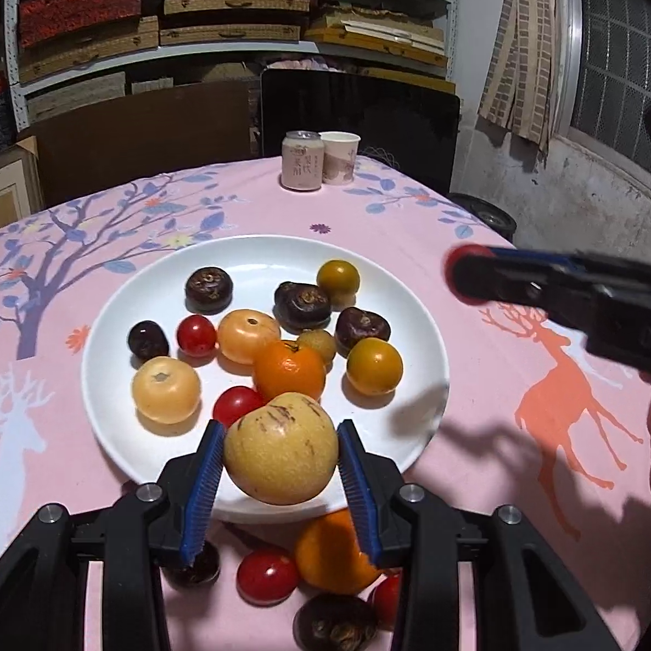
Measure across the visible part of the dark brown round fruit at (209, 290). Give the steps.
Physical size ≈ 3.9 cm
Edge pixels: (185, 290), (232, 290)
Size in pixels = 232 − 185 = 47 px
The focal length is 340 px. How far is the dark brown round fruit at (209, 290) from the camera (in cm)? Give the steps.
Distance = focal length × physical size ÷ size in pixels = 340 × 3.9 ÷ 47 = 28.2 cm
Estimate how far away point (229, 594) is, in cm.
14.4
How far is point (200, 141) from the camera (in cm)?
108.1
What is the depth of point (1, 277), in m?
0.330
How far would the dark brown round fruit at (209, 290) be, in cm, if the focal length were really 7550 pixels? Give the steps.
Distance = focal length × physical size ÷ size in pixels = 7550 × 3.9 ÷ 47 = 626.5 cm
